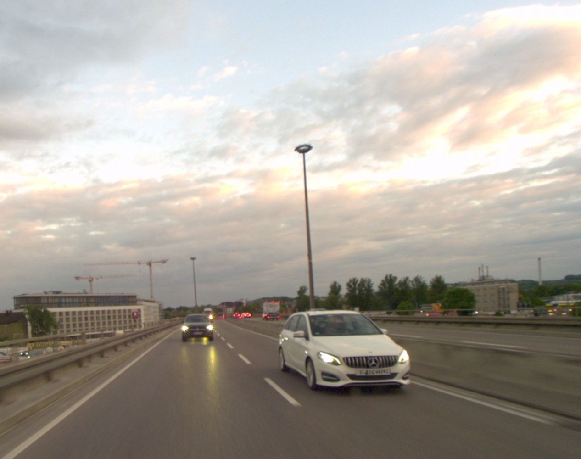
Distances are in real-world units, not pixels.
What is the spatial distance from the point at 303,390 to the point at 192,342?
15087 millimetres

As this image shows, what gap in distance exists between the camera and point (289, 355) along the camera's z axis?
9935 millimetres

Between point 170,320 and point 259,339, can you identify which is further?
point 170,320

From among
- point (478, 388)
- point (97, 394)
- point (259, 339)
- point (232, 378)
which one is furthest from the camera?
point (259, 339)

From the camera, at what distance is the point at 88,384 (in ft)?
28.5

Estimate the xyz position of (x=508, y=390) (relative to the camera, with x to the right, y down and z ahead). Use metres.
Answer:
(3.73, 2.86, 8.11)

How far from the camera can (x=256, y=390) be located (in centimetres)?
843

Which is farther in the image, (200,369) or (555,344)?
(555,344)

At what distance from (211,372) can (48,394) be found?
15.6ft

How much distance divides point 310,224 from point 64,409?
75.1m

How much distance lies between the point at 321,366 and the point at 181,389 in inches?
121

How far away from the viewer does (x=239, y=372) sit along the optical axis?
10.9m

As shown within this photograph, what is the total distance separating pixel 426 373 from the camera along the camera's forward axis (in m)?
10.2

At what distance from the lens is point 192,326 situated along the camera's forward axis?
24037 mm

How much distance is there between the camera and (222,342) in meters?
22.2

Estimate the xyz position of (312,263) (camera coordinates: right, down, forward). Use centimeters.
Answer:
(321, 611, 8000)

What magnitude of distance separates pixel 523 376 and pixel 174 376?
7.50 metres

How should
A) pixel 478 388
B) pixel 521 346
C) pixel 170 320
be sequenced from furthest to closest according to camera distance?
pixel 170 320 → pixel 521 346 → pixel 478 388

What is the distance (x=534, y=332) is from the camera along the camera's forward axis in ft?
66.9

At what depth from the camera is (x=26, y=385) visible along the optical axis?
6.29 metres

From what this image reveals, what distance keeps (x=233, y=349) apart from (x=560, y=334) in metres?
12.9

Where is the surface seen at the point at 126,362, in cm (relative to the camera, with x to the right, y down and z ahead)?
(-576, 453, 1343)

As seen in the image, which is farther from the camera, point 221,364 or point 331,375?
point 221,364
